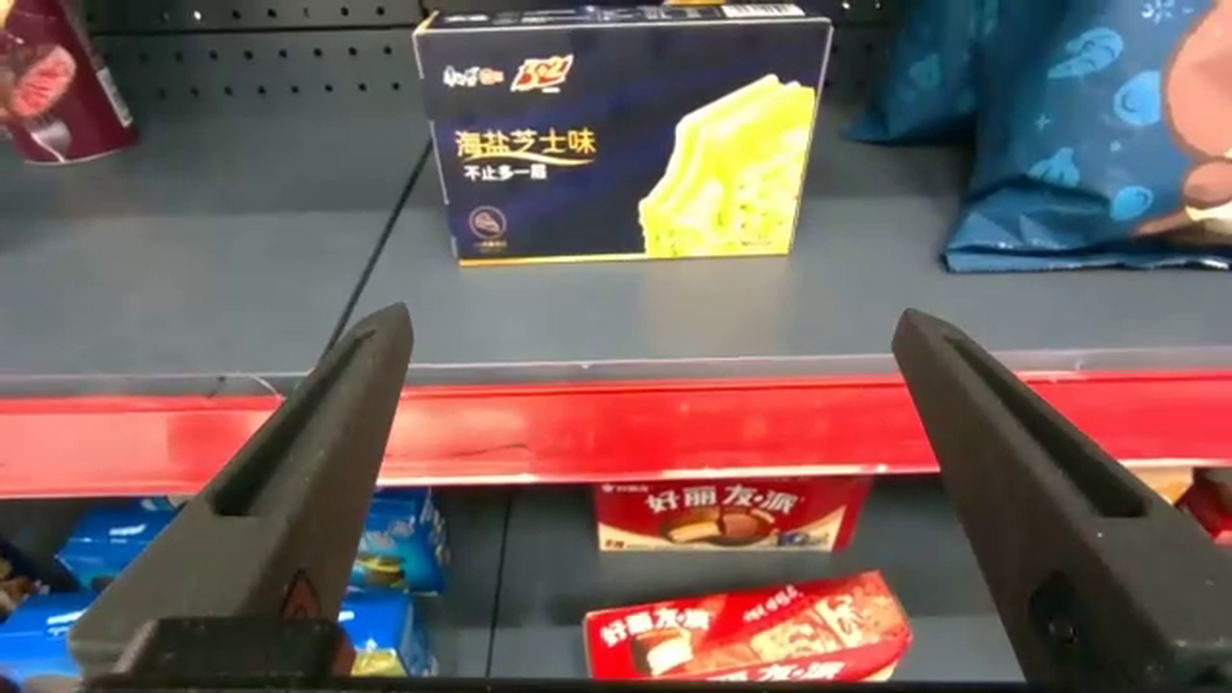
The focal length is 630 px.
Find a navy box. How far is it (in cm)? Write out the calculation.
Pixel: (626, 129)
Edges: (433, 140), (814, 127)
Size in the image = sqrt((814 - 433)^2 + (140 - 127)^2) = 381 px
Real size ≈ 17.8 cm
Distance from the camera = focal length * real size / size in the image = 630 * 17.8 / 381 = 29.4 cm
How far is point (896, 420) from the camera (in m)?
0.259
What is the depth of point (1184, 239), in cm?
27.8
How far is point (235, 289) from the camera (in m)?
0.308
